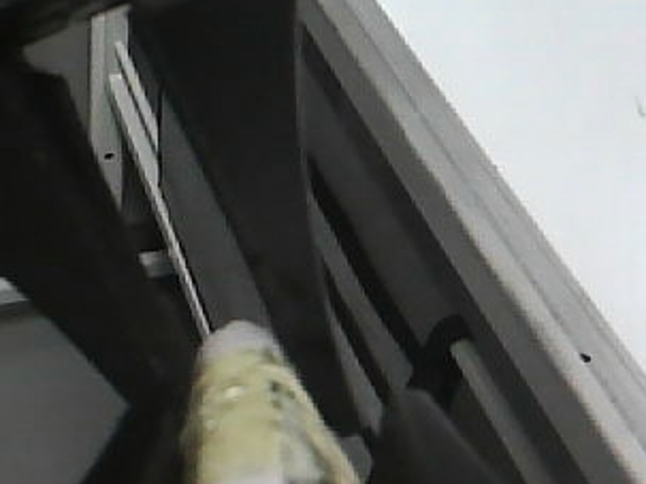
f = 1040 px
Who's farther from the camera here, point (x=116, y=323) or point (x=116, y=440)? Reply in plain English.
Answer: I think point (x=116, y=323).
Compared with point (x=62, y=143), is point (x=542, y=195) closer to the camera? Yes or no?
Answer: no
